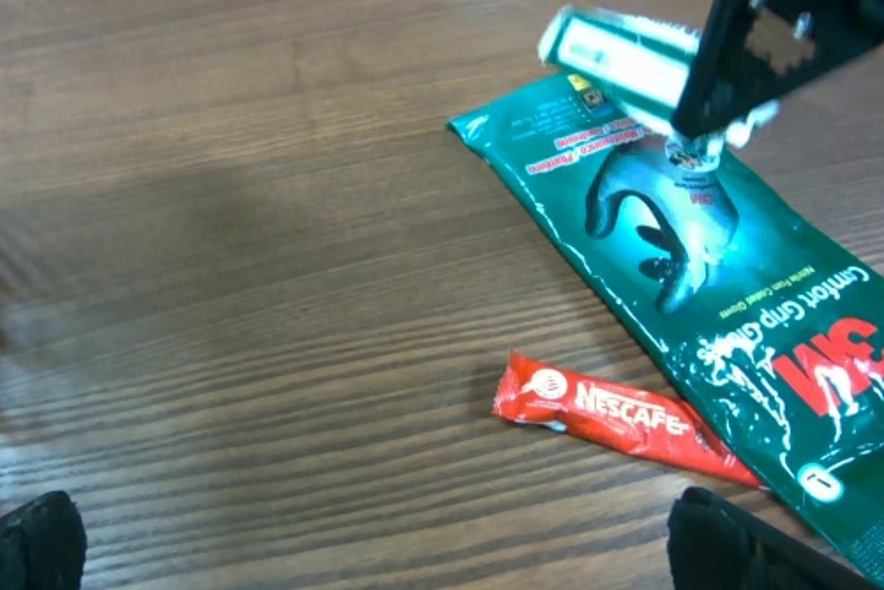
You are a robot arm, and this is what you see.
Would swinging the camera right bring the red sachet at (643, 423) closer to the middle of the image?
yes
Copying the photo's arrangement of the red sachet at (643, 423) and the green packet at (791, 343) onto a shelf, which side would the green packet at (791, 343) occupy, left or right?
right
